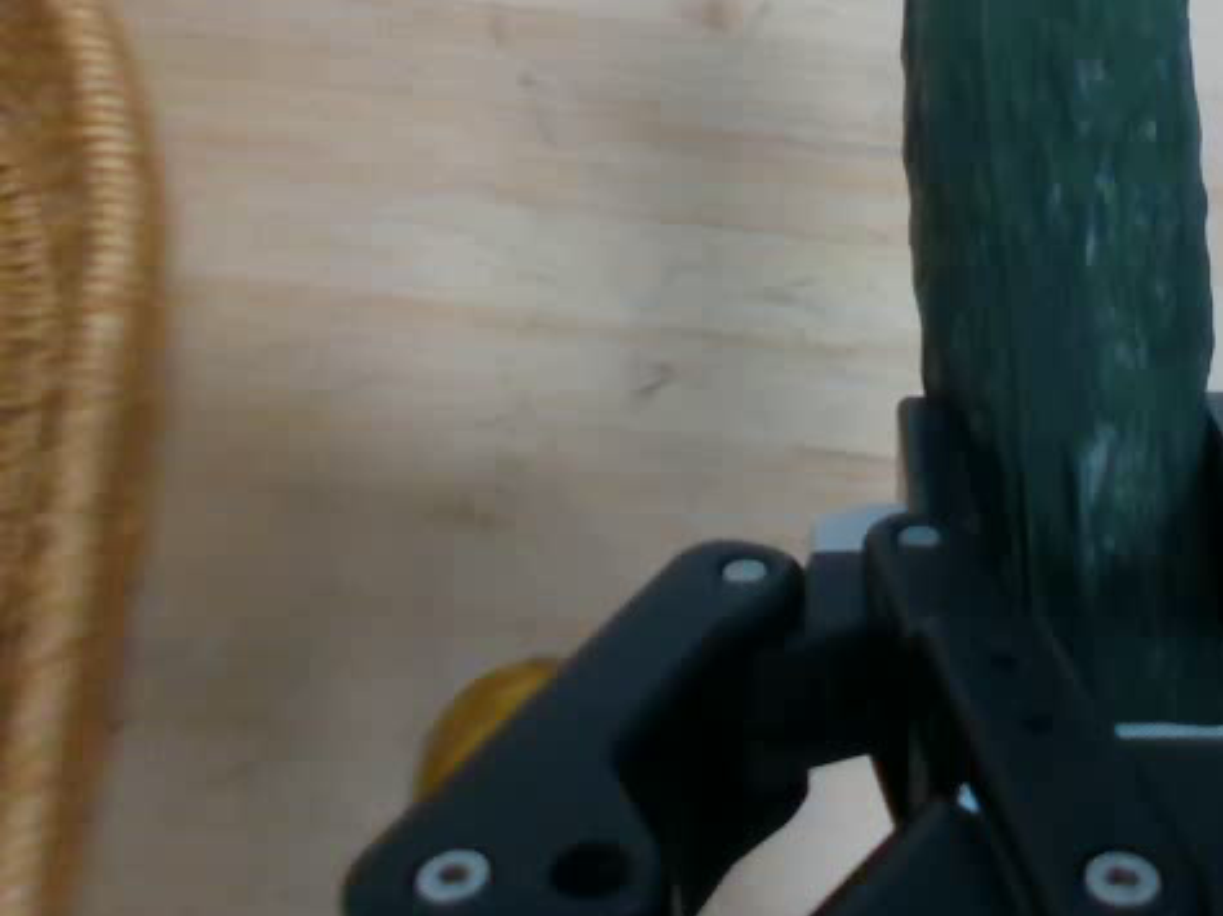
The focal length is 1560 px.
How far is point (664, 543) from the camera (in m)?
0.337
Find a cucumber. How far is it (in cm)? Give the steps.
Location: (1046, 50)
Opposite edges: (912, 222), (1205, 198)
Span in the image = sqrt((1205 - 912)**2 + (222 - 198)**2) = 294 px
Physical span ~ 3.4 cm
Distance from the camera = focal length * physical span / span in the image = 1560 * 3.4 / 294 = 18.0 cm
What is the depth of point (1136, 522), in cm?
16.8
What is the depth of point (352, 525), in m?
0.335
